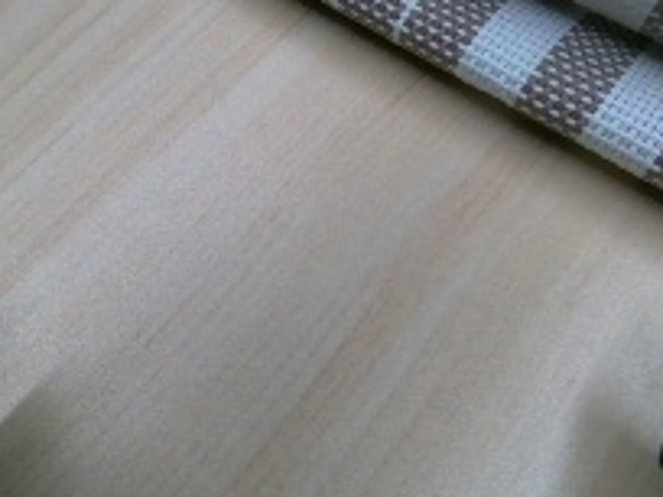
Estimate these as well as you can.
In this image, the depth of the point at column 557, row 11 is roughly 125 mm.
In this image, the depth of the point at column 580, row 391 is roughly 106 mm.
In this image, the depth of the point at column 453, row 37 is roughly 124 mm.
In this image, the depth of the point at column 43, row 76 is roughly 126 mm.
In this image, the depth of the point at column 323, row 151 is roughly 123 mm.
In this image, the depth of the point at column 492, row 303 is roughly 112 mm.
